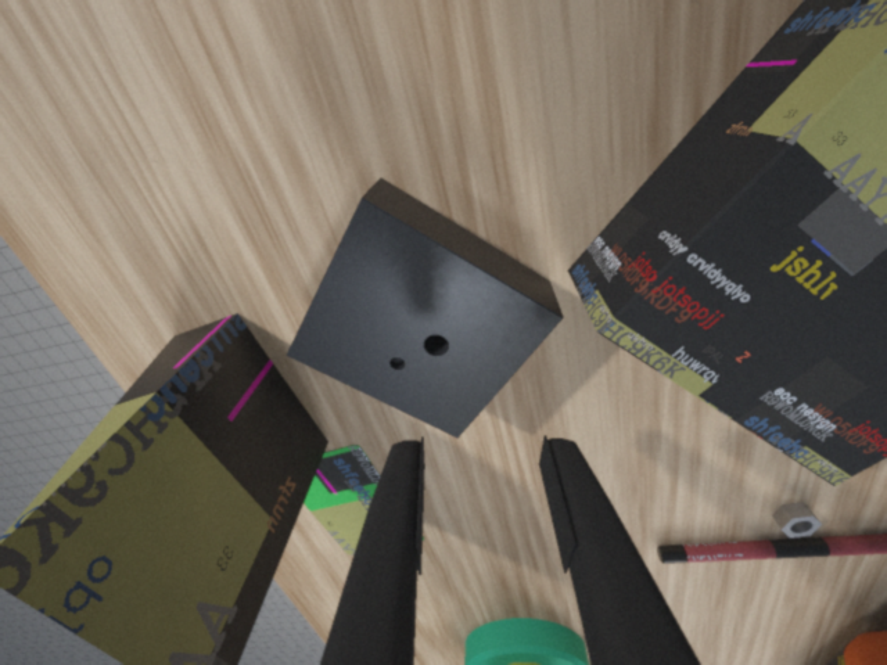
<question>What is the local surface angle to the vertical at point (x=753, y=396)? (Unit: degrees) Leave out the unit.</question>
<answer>90</answer>
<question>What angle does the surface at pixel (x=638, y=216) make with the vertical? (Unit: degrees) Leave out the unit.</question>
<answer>0</answer>
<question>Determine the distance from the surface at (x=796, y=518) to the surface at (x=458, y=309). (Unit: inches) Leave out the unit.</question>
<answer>8.4</answer>
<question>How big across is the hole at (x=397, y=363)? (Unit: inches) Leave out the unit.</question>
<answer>0.2</answer>
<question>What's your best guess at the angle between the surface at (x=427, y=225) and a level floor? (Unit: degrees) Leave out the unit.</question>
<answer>90</answer>
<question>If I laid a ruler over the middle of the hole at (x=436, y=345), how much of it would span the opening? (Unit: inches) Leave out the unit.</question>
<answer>0.4</answer>
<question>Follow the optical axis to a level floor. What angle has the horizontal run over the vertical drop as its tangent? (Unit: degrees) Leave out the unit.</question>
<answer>31</answer>
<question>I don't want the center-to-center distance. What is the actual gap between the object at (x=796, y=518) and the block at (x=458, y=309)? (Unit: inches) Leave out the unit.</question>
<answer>7.0</answer>
